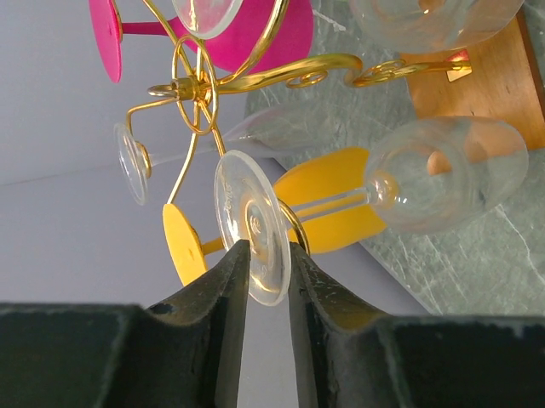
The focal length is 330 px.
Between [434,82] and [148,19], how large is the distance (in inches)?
17.52

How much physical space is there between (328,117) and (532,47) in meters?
0.28

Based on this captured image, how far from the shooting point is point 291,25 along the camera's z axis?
27.9 cm

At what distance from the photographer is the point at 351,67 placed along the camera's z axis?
0.766 ft

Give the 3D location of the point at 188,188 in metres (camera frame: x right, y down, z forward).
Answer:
(-0.159, -0.034, 0.640)

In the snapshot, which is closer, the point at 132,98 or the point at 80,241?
the point at 80,241

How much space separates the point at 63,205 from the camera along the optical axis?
1.799 ft

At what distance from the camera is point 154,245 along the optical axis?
522 millimetres

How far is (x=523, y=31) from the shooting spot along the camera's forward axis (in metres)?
0.31

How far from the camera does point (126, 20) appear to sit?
1.692ft

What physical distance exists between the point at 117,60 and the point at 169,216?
0.396 ft

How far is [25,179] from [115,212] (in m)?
0.17

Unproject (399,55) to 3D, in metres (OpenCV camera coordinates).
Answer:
(0.163, -0.192, 0.421)

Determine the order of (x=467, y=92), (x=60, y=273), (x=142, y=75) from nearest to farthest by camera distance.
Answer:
1. (x=467, y=92)
2. (x=60, y=273)
3. (x=142, y=75)

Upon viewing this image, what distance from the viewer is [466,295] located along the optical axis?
43.0 centimetres

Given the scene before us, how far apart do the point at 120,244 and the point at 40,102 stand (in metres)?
0.26

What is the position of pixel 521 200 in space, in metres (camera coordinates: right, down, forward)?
(0.267, -0.006, 0.352)

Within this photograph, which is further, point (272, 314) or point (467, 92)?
point (272, 314)

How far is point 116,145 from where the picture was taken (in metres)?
0.63

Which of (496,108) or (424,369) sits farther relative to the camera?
(496,108)

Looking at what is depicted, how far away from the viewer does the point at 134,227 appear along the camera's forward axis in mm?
542

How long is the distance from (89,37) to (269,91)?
0.32m

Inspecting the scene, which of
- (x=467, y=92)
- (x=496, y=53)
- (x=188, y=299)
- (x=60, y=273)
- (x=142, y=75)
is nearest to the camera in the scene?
(x=188, y=299)
